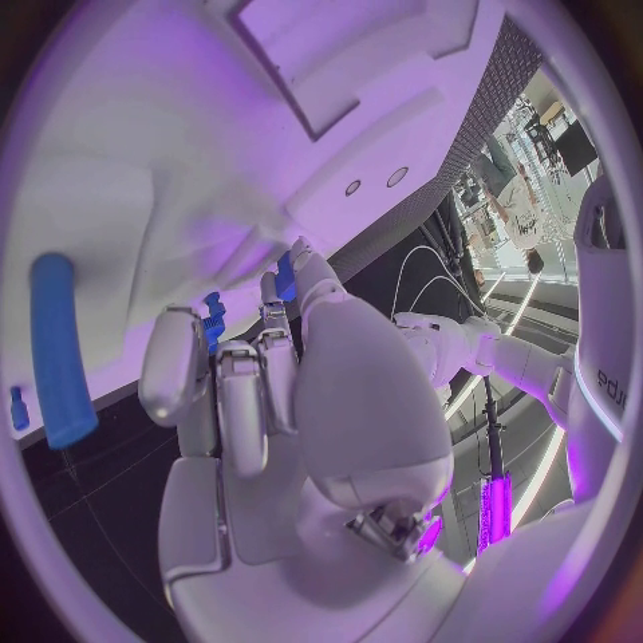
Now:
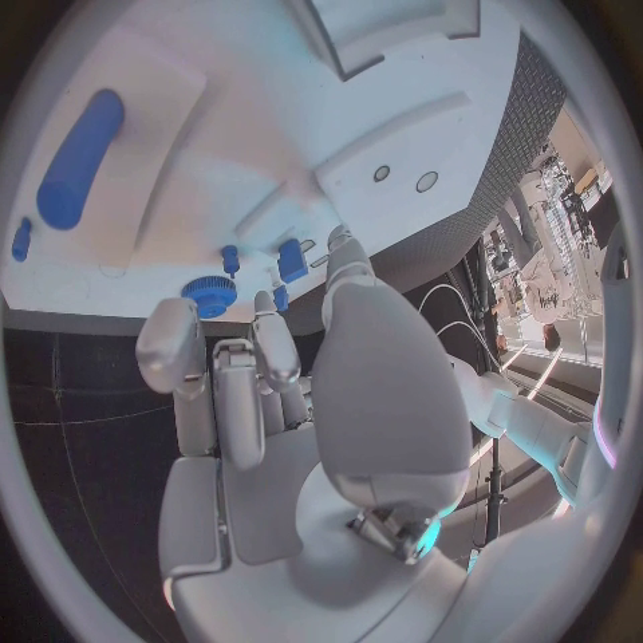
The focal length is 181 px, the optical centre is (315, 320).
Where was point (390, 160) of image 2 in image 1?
[361, 173]
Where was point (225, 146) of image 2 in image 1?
[191, 223]
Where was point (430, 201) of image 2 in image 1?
[401, 188]
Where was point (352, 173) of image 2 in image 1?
[324, 197]
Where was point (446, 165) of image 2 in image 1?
[416, 156]
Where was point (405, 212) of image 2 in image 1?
[376, 204]
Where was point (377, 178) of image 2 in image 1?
[348, 193]
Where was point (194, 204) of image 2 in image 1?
[172, 279]
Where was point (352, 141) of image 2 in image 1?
[321, 167]
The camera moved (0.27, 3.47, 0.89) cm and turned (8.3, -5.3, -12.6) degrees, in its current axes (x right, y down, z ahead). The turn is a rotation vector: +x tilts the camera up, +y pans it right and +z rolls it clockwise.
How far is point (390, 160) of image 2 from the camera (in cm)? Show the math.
Same point in image 1: (361, 173)
Lens distortion: too large to triangulate
Depth ≈ 9.9 cm
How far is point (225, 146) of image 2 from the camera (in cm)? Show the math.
Same point in image 1: (191, 223)
Lens distortion: too large to triangulate
Depth ≈ 7.0 cm
